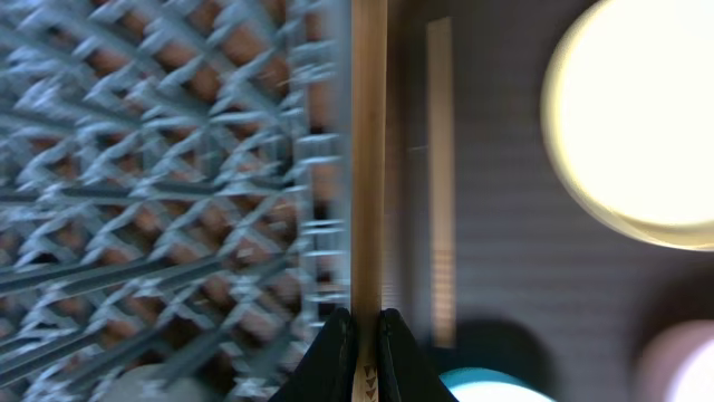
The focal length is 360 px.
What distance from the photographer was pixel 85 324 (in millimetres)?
271

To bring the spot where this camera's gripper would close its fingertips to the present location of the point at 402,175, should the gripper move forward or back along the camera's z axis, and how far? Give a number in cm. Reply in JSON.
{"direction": "forward", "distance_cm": 17.2}

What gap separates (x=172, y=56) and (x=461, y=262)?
266mm

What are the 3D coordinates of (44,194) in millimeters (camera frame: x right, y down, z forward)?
(-241, -5, 274)

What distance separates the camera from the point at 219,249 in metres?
0.267

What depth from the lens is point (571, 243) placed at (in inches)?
10.26

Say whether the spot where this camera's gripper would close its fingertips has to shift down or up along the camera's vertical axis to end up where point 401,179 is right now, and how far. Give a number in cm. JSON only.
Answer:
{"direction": "up", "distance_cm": 5.0}

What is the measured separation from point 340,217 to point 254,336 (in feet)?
0.361

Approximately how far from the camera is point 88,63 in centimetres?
27.4

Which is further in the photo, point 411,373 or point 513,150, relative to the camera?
point 513,150

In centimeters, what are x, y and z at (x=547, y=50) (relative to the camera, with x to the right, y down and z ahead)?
(13.6, -11.0, 26.1)

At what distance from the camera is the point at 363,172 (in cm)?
8.5

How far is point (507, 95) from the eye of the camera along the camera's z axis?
0.263 meters

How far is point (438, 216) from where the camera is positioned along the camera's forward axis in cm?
26.5

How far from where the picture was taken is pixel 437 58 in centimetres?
26.6

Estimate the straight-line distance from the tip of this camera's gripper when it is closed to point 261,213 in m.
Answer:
0.184

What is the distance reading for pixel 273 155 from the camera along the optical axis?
0.263m

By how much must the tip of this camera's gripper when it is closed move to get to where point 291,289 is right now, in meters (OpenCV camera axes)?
(-0.049, 0.031, 0.170)

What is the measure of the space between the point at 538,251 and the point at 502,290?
0.126 ft

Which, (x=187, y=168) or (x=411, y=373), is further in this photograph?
(x=187, y=168)

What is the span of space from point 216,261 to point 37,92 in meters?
0.191

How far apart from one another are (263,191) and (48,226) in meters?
0.169

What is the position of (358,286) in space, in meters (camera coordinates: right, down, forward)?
(0.000, 0.020, 0.088)

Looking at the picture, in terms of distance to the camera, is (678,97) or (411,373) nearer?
(411,373)
